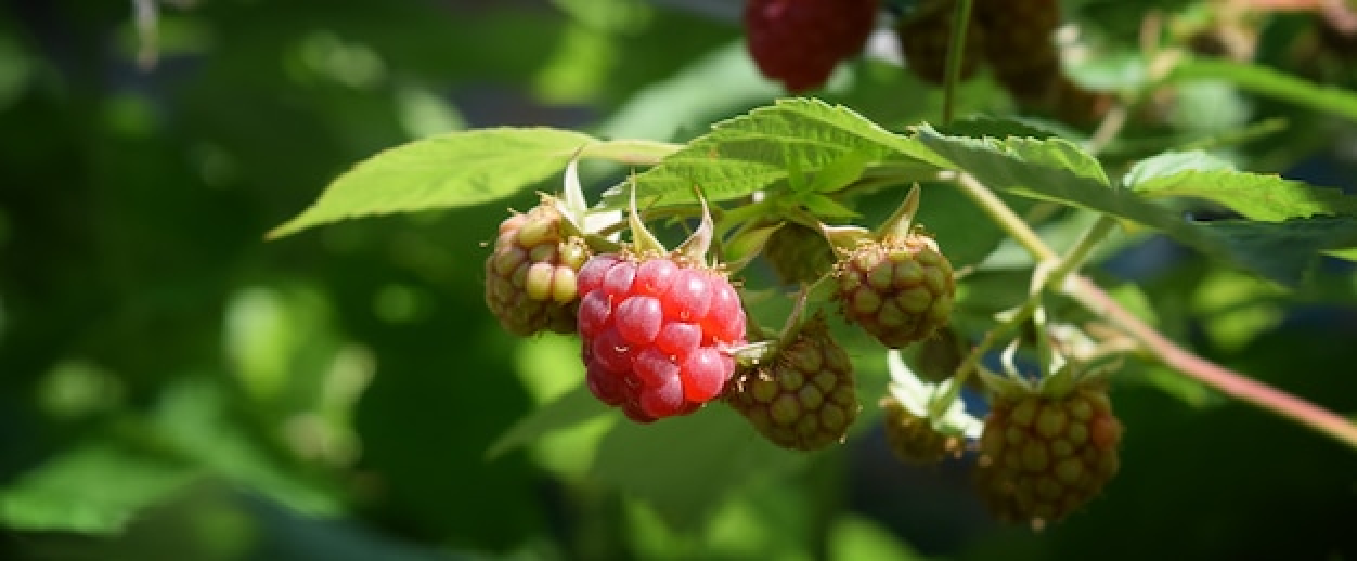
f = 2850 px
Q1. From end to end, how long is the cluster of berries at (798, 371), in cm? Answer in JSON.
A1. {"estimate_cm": 6.8}

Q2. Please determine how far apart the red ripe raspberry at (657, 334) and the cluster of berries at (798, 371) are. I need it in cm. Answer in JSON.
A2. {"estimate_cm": 1.9}

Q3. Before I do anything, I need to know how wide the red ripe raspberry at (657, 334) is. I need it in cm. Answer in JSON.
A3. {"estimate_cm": 1.9}

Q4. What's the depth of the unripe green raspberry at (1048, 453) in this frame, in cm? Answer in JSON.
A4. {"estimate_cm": 32.4}

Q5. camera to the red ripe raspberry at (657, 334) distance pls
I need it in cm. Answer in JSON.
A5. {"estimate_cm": 28.4}

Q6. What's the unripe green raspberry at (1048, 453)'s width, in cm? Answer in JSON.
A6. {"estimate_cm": 1.5}

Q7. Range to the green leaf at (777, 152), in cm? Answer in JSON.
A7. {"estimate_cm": 29.9}

